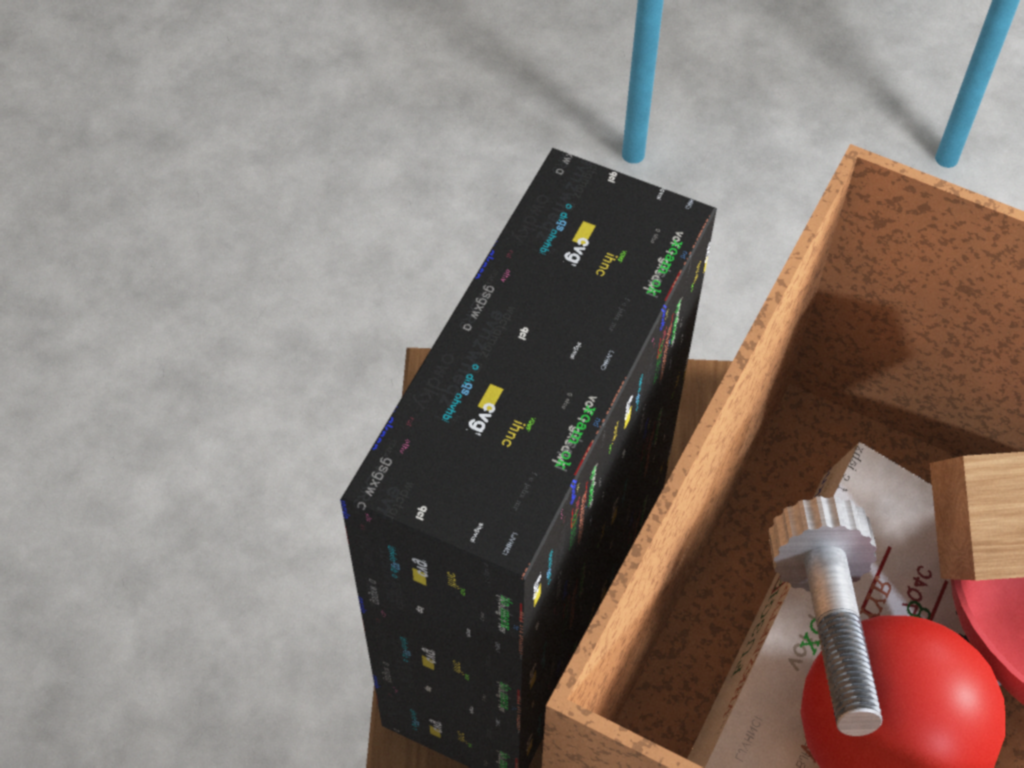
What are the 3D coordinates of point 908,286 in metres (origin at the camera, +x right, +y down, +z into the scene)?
(0.166, -0.041, 0.653)

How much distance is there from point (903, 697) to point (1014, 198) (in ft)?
4.718

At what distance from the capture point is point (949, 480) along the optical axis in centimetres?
59.0

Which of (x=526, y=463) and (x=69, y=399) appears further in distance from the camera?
(x=69, y=399)

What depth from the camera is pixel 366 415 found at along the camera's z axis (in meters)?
1.698

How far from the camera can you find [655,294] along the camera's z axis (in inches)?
20.79

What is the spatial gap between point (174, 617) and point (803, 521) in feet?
3.634

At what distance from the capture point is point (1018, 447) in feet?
2.303

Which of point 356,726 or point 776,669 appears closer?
point 776,669

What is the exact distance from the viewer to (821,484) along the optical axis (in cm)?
69.1

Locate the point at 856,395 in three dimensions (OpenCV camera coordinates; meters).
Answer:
(0.161, 0.005, 0.731)

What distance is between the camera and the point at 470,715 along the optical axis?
598 mm

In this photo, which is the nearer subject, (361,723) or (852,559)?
(852,559)

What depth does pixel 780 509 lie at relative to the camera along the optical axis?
0.714 meters

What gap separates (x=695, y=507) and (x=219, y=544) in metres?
1.089

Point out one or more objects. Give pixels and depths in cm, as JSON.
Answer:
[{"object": "box", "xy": [525, 459], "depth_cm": 49.4}]

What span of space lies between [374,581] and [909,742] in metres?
0.193

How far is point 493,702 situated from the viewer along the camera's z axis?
1.883 ft
